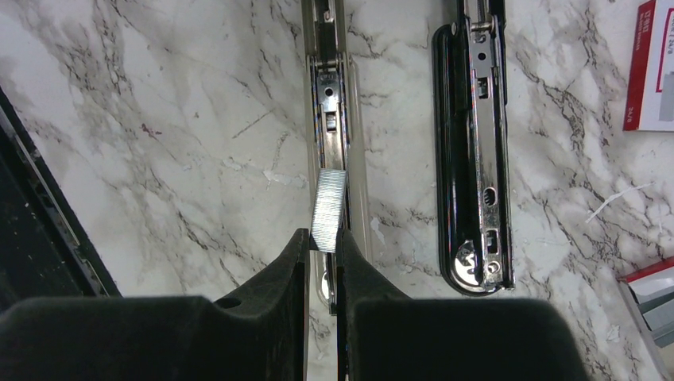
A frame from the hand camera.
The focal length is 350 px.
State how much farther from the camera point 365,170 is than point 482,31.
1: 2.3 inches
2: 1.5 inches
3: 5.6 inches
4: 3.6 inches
2

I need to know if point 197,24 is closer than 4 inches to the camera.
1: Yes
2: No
2

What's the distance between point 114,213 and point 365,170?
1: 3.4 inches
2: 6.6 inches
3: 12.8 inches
2

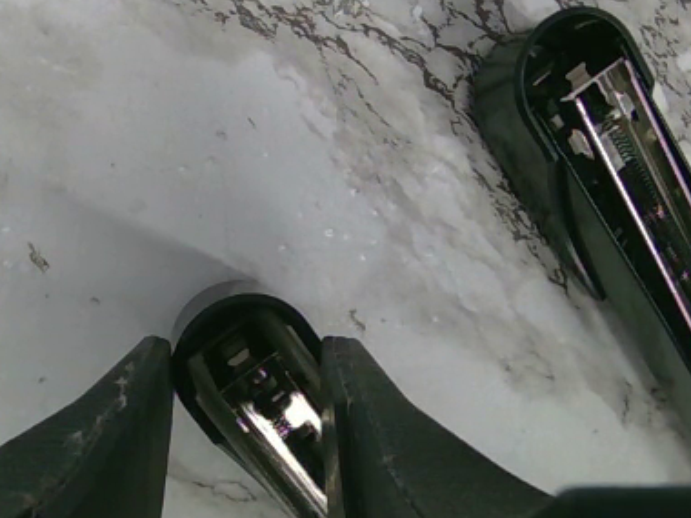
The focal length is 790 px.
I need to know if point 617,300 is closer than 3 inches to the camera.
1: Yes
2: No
2

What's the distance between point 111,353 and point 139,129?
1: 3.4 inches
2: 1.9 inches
2

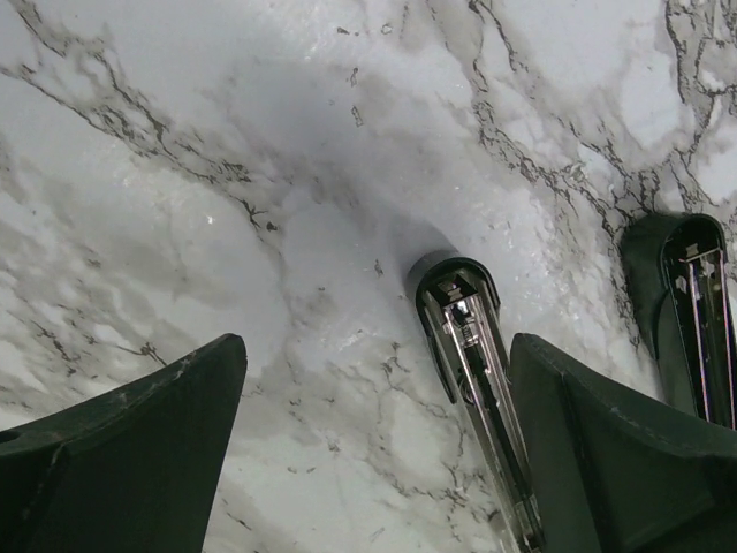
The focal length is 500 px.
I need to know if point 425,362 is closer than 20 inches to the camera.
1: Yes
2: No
1

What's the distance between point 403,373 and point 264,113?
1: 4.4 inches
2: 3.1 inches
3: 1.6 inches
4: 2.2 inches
1

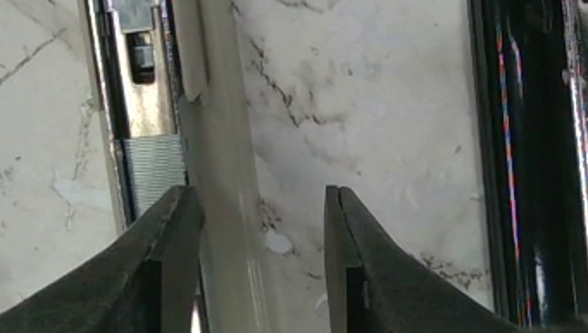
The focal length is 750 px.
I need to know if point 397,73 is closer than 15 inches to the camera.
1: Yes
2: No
1

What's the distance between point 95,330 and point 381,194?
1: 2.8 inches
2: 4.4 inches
2

